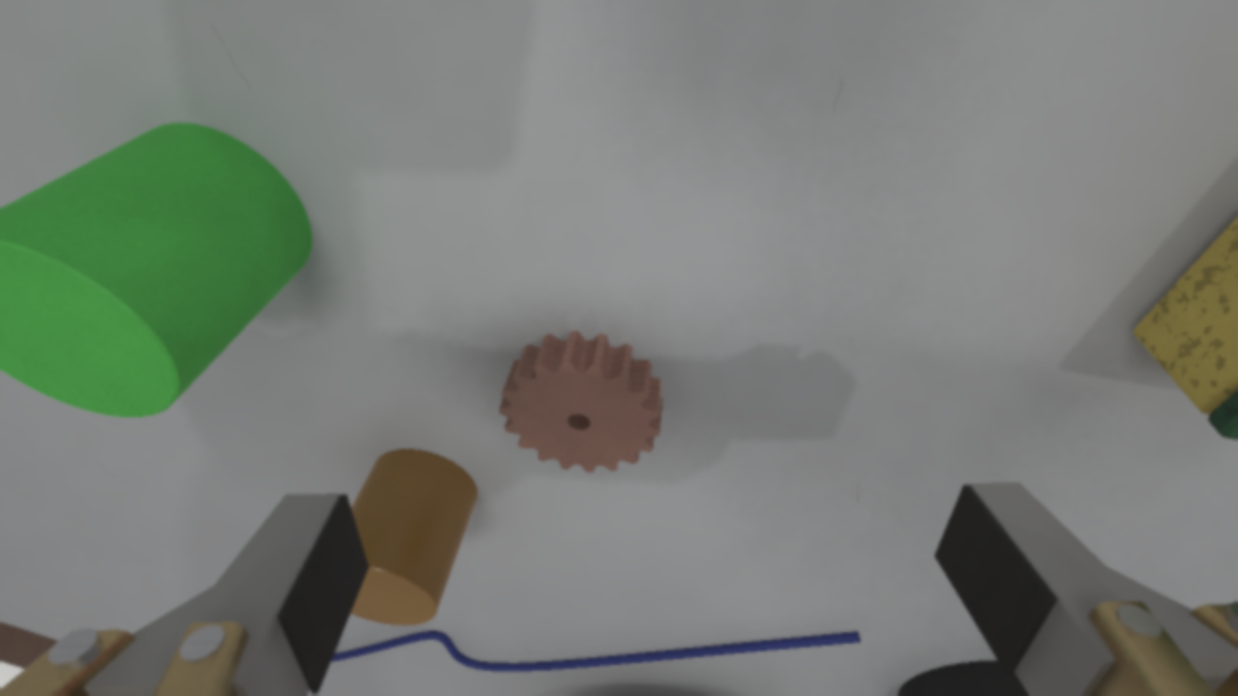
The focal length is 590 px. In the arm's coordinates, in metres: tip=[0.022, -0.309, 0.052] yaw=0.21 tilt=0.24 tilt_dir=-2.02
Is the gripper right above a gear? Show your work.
Gear: pixel (589, 391)
Where the gripper would land: (676, 282)
Gap right in the picture: about -0.022 m
Gap up in the picture: about -0.031 m
Picture right, in the arm's axes = (cos(yaw), sin(yaw)) = (cos(0.21), sin(0.21)) = (0.978, 0.208)
Picture up, in the arm's axes = (-sin(yaw), cos(yaw)) = (-0.208, 0.978)
Move = gap right * picture right + gap up * picture up = -0.022 * (0.978, 0.208) + (-0.031) * (-0.208, 0.978) = (-0.015, -0.035) m
Goal = tip + move = (0.022, -0.309) + (-0.015, -0.035) = (0.007, -0.344) m
Distance to move = sqrt((-0.015)^2 + (-0.035)^2) = 0.038 m
Lined up (within 0.02 m)? 0.038 >= 0.02, so no
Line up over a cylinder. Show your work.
Cylinder: pixel (144, 267)
Where the gripper would land: (676, 282)
Gap right in the picture: about -0.104 m
Gap up in the picture: about 0.026 m
Picture right, in the arm's axes = (cos(yaw), sin(yaw)) = (cos(0.21), sin(0.21)) = (0.978, 0.208)
Picture up, in the arm's axes = (-sin(yaw), cos(yaw)) = (-0.208, 0.978)
Move = gap right * picture right + gap up * picture up = -0.104 * (0.978, 0.208) + 0.026 * (-0.208, 0.978) = (-0.107, 0.004) m
Goal = tip + move = (0.022, -0.309) + (-0.107, 0.004) = (-0.085, -0.305) m
Distance to move = sqrt((-0.107)^2 + 0.004^2) = 0.107 m
Lined up before moving (within 0.02 m)? 0.107 >= 0.02, so no
